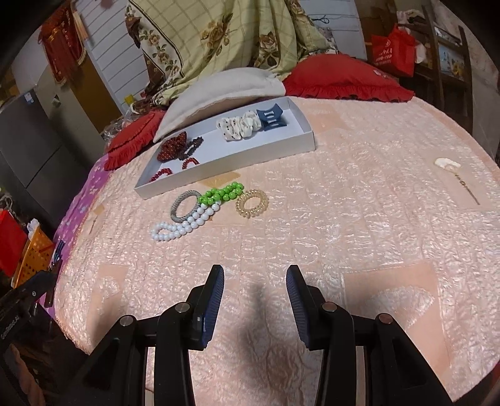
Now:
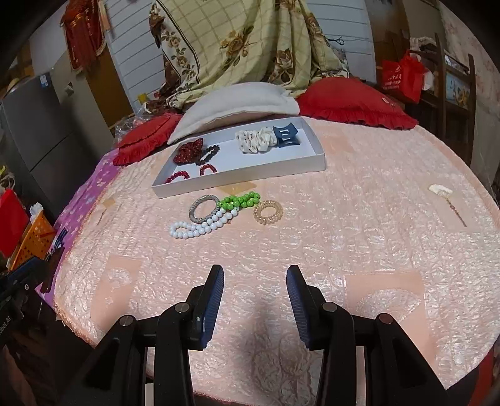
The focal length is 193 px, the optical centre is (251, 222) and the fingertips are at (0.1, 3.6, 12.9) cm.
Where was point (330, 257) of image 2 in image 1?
[324, 252]
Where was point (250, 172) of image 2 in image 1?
[232, 160]
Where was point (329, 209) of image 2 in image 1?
[321, 193]
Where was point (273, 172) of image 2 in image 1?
[257, 158]
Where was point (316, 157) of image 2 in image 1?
[303, 136]
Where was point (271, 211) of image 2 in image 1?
[256, 201]
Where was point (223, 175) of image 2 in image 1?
[205, 167]
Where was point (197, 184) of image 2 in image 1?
[179, 180]
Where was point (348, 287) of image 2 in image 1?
[347, 287]
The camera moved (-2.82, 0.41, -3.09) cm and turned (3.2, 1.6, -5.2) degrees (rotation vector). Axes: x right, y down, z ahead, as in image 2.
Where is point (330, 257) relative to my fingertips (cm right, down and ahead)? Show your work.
In image 1: (324, 252)
Lens distortion: too large to triangulate
Estimated depth ≈ 20.4 cm
Right of the camera ≈ 8.9 cm
Down from the camera ≈ 4.1 cm
From the fingertips = (right, down, depth) - fingertips = (8.9, 4.1, 20.4) - (0.1, 3.6, 12.9) = (8.8, 0.5, 7.5) cm
Would closing now pinch that exact spot? no
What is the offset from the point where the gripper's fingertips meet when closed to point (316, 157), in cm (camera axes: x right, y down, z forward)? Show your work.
In image 1: (303, 136)
Lens distortion: significant, but it mostly cancels in the depth
Without the rotation = (303, 136) rotated by (-3.2, -1.6, 5.2) degrees = (303, 154)
Disparity in x = 303 - 316 = -13 px
Pixels from centre = 303 - 251 = 52 px
Depth = (focal length × move right - pixels from centre × move ahead) / disparity = (193 × (-2.82) - 52 × (-3.09)) / (-13) = (-544.26 - (-160.68)) / (-13) = -383.58 / (-13) = 29.5 cm
Right of the camera ≈ 10.7 cm
Down from the camera ≈ -10.8 cm
From the fingertips = (right, down, depth) - fingertips = (10.7, -10.8, 29.5) - (0.1, 3.6, 12.9) = (10.6, -14.4, 16.6) cm
Would closing now pinch that exact spot? no
